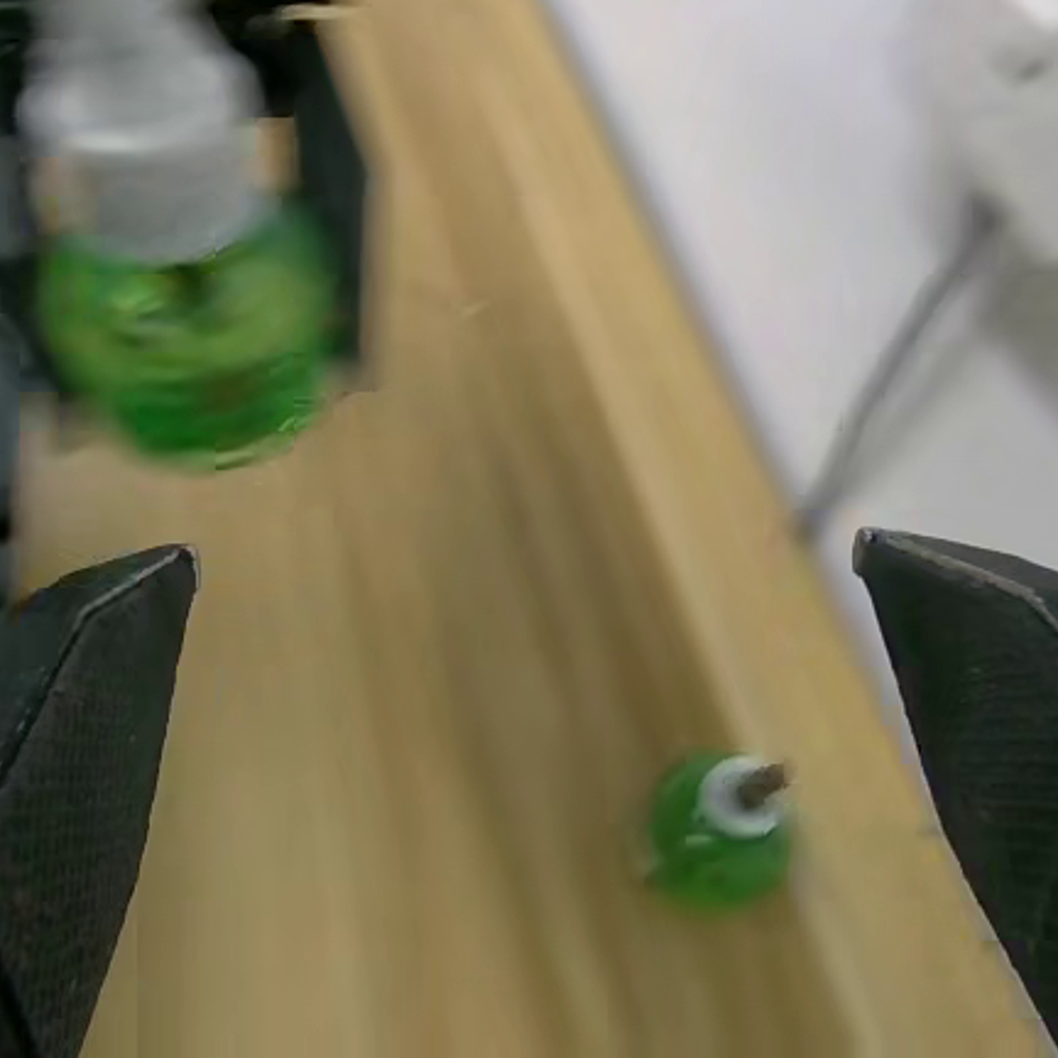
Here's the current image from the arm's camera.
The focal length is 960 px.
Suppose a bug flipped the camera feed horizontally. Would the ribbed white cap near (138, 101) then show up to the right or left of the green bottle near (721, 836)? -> Right.
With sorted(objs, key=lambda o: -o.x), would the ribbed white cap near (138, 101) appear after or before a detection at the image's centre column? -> After.
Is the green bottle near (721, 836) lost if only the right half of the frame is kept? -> No.
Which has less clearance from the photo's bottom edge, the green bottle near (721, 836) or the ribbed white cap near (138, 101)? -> The green bottle.
